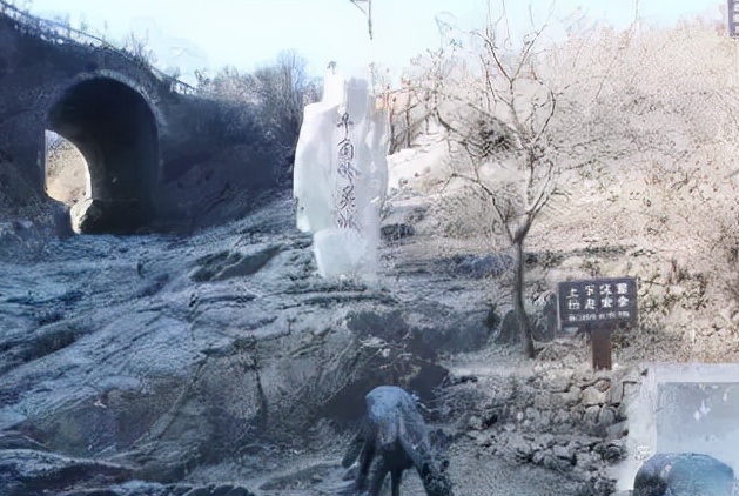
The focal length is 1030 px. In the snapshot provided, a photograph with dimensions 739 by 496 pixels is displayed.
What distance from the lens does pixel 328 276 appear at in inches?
533

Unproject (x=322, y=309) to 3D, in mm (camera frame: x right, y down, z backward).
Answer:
(-570, 757, -12542)

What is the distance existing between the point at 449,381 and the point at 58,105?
18.1 metres

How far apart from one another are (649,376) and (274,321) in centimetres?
434

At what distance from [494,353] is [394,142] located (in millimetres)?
14290

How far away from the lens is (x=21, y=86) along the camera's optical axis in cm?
2600

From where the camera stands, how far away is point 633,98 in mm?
20643

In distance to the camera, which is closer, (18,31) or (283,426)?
(283,426)

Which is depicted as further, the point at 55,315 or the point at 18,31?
the point at 18,31

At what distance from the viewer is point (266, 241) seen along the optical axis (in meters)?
16.3

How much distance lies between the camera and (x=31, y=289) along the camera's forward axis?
16.0 meters

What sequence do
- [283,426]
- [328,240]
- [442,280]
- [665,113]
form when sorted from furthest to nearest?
[665,113], [442,280], [328,240], [283,426]

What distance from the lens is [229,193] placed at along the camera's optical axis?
27667 mm

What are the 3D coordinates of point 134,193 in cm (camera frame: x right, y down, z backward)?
(-692, -159, -3061)

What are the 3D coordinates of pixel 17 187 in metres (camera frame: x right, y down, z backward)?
(-7.89, -1.34, -23.33)

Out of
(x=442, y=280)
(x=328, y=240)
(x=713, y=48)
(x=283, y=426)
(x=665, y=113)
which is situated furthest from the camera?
(x=713, y=48)

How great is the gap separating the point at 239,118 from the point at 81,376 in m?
20.2

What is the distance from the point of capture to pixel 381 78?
77.5 ft

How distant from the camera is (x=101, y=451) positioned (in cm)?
1024

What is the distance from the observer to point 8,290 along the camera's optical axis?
1572 centimetres

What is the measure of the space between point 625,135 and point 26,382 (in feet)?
39.2

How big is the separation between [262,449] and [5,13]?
1948 cm

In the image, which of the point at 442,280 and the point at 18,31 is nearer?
the point at 442,280
